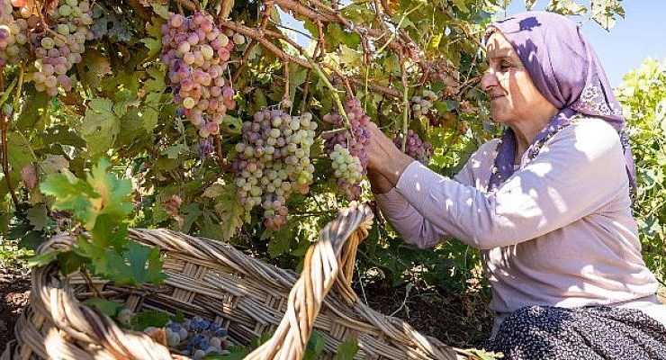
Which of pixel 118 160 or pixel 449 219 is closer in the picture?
pixel 449 219

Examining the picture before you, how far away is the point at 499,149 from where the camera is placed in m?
2.30

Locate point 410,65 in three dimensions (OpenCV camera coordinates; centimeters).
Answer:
(25, -37, 240)

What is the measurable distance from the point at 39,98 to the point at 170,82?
28cm

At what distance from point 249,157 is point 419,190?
480 millimetres

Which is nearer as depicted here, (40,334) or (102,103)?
(40,334)

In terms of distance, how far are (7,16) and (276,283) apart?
73 cm

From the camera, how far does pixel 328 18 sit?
74.8 inches

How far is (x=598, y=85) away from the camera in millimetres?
2029

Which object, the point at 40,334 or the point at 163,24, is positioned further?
the point at 163,24

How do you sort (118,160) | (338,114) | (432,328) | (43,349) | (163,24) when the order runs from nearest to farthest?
1. (43,349)
2. (163,24)
3. (338,114)
4. (118,160)
5. (432,328)

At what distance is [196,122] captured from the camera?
5.00 feet

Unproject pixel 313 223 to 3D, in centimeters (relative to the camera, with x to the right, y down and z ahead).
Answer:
(-7, 17, 285)

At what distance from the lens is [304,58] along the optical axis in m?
1.96

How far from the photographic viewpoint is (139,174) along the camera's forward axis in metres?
2.35

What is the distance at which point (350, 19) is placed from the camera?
1.96 m

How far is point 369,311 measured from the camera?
156 cm

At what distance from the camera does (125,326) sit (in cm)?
112

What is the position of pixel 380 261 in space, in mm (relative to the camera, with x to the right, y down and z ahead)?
(158, 272, 2498)

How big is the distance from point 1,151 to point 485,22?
1626 millimetres

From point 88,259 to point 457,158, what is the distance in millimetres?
2137

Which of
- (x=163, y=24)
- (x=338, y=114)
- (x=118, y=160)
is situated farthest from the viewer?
(x=118, y=160)

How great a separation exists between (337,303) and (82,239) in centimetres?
72
